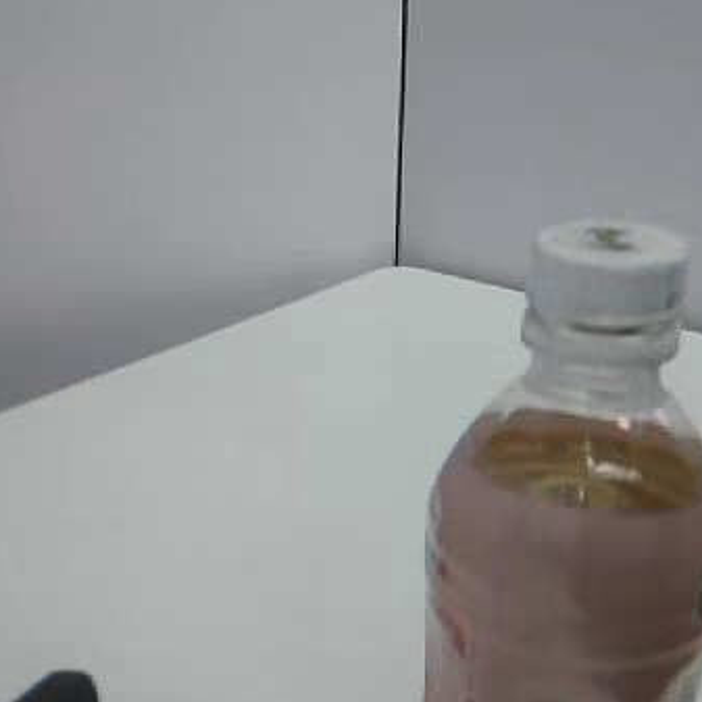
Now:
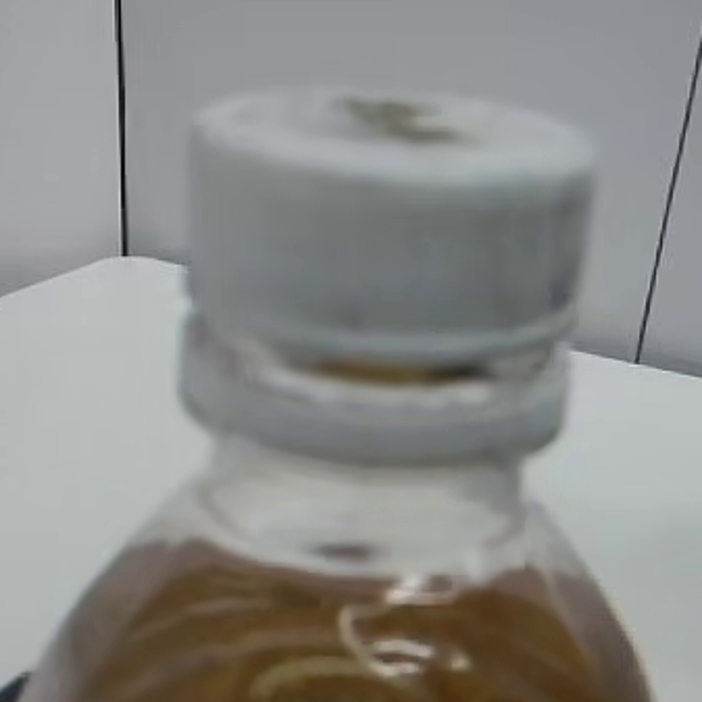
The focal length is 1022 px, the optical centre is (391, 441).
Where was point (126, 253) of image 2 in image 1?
[398, 263]
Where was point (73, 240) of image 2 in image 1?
[359, 252]
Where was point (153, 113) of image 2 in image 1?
[429, 147]
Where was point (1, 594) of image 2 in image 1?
[323, 510]
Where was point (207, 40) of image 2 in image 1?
[478, 87]
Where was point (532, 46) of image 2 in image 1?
out of view
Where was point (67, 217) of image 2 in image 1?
[355, 234]
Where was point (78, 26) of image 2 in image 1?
[374, 78]
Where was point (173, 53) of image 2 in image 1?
[450, 98]
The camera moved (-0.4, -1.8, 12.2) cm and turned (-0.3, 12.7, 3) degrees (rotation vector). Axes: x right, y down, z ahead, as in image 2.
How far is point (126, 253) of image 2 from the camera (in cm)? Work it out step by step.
In image 1: (398, 263)
Lens distortion: small
Without the rotation = (398, 263) rotated by (0.3, -12.7, -3) degrees = (158, 259)
Parallax in x = 158 - 126 = 32 px
Pixels from centre = 158 - 391 = -233 px
Depth = (focal length · move right - pixels from centre · move ahead) / parallax = (1022 · (-0.4) - (-233) · 12.2) / 32 = (-408.8 - (-2842.6)) / 32 = 2433.8 / 32 = 76.1 cm
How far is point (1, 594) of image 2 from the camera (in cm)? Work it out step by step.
In image 1: (323, 510)
Lens distortion: small
Without the rotation = (323, 510) rotated by (0.3, -12.7, -3) degrees = (92, 517)
Parallax in x = 92 - 1 = 91 px
Pixels from centre = 92 - 391 = -299 px
Depth = (focal length · move right - pixels from centre · move ahead) / parallax = (1022 · (-0.4) - (-299) · 12.2) / 91 = (-408.8 - (-3647.8)) / 91 = 3239 / 91 = 35.6 cm
